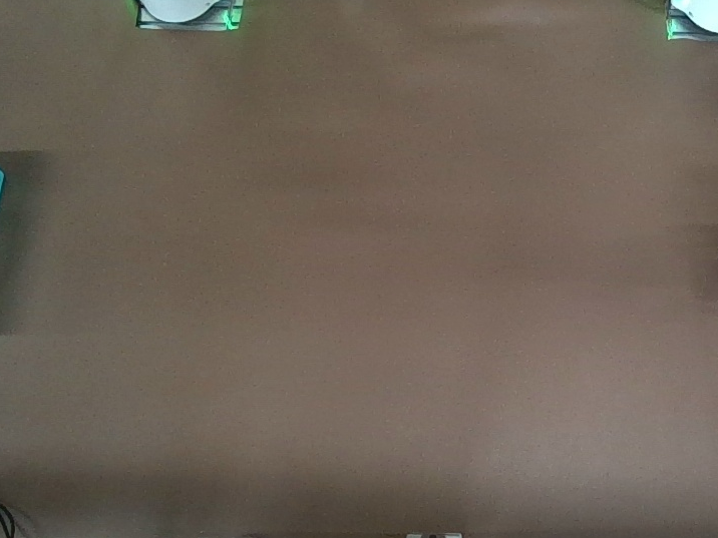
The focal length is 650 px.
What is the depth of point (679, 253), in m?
1.10
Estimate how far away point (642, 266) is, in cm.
109.8
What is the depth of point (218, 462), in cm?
99.8
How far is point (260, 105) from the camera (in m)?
1.19
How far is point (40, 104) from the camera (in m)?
1.20
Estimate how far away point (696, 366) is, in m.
1.04
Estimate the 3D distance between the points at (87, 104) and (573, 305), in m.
0.94
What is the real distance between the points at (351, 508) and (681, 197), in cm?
74.4
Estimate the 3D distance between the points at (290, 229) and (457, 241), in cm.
28.7
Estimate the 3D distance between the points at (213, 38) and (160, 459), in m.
0.76
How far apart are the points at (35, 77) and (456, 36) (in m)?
0.79
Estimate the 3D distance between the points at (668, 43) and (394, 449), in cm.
89.0
